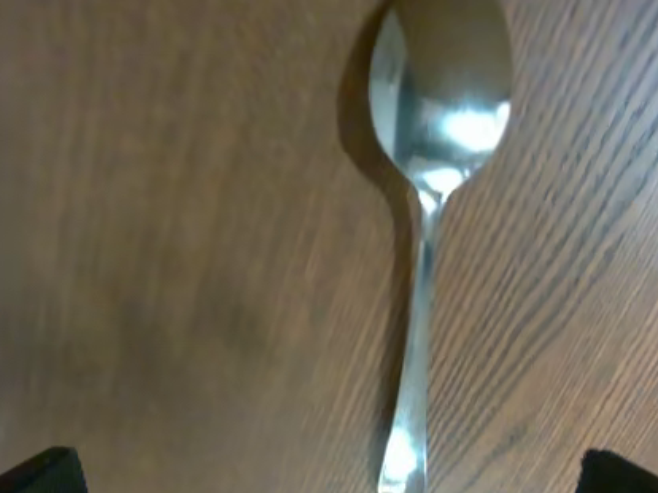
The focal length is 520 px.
<question>To tow the spoon at [441, 81] closer to the centre of the photo, which side of it should the rope be tied to, left or right?
A) right B) left</question>
<answer>B</answer>
<question>Would the test x < width / 2 evaluate to true for the spoon at [441, 81]?
A) yes B) no</question>
<answer>B</answer>
